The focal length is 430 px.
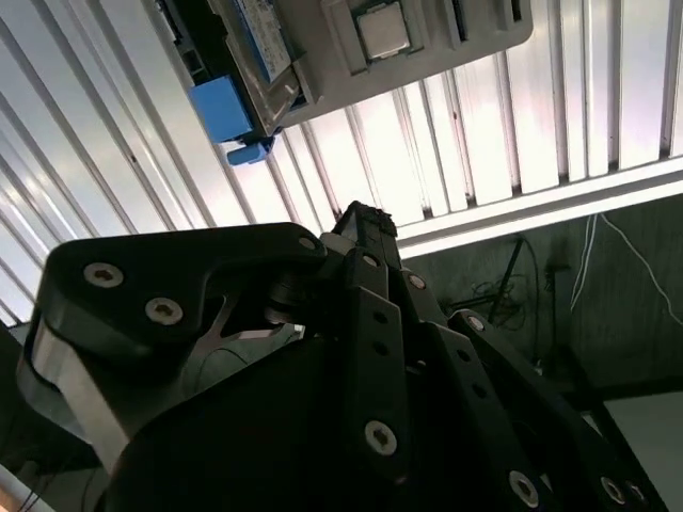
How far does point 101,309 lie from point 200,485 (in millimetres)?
32

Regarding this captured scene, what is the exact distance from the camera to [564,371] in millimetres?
1624

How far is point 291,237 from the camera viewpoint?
0.111 metres

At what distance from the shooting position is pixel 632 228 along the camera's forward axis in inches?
51.11

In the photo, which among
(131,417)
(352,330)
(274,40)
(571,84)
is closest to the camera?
(131,417)

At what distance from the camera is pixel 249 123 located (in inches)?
7.65

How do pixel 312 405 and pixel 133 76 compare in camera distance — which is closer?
pixel 312 405

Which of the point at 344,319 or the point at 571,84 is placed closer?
the point at 344,319

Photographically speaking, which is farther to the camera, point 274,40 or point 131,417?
point 274,40

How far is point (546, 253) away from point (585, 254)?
12.3 centimetres

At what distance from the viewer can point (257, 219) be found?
0.403 m

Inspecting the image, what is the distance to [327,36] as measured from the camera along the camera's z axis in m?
0.308

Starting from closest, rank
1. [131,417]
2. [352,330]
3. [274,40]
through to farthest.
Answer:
[131,417]
[352,330]
[274,40]

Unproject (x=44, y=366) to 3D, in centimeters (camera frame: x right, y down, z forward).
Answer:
(-5.3, 2.0, 7.5)

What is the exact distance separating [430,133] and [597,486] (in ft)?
1.028

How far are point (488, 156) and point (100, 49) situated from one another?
32.6cm

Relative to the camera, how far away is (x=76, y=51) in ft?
1.087

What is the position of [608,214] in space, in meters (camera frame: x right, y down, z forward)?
(0.820, -0.119, 1.277)

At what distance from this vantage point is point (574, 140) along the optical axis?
0.349m

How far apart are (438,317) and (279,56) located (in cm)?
21.3

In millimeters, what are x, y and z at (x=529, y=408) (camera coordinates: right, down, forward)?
(44, 36, 97)

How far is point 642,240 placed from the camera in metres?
1.316

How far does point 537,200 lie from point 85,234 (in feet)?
1.427
